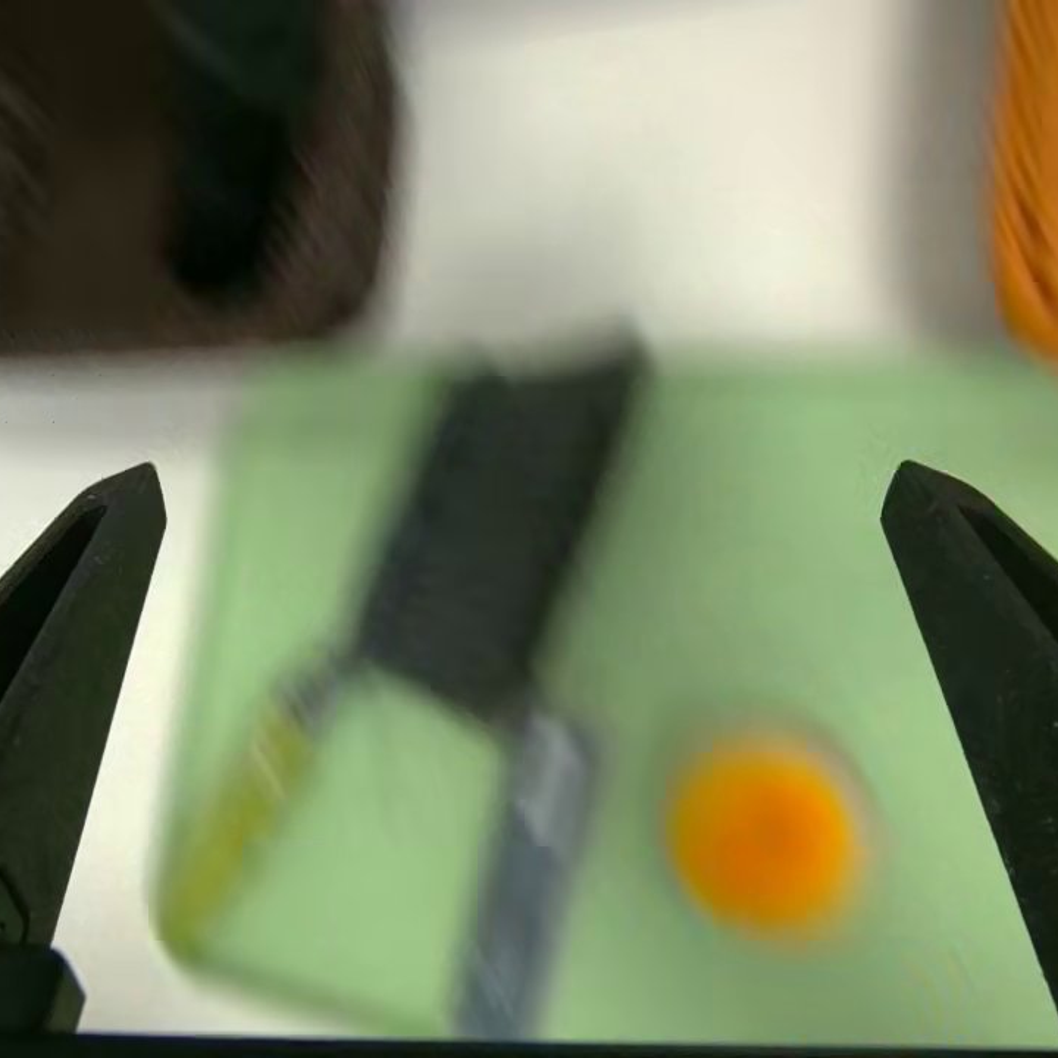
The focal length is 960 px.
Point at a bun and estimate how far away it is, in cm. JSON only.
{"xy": [764, 836], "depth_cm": 29.3}
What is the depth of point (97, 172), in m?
0.502
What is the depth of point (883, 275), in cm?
34.0
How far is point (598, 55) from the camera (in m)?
0.407
